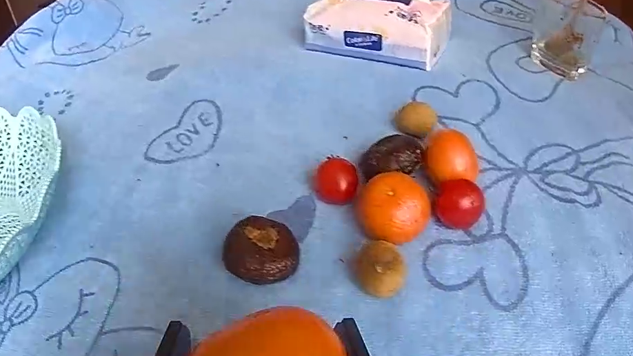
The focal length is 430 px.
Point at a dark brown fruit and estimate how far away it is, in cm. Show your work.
Location: (260, 249)
Edge pixels: (225, 239), (298, 264)
Span in pixels = sqrt((298 - 225)^2 + (264 - 239)^2) = 77 px
Physical span ≈ 4.0 cm
Depth = focal length * physical span / span in pixels = 430 * 4.0 / 77 = 22.3 cm
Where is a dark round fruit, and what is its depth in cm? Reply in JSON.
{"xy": [392, 156], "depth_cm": 23.8}
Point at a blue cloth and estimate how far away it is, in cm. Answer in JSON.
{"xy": [576, 354], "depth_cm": 15.9}
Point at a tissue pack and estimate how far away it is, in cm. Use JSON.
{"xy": [378, 28], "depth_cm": 33.7}
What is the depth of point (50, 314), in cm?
22.9
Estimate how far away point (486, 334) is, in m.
0.180
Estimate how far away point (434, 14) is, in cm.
32.4
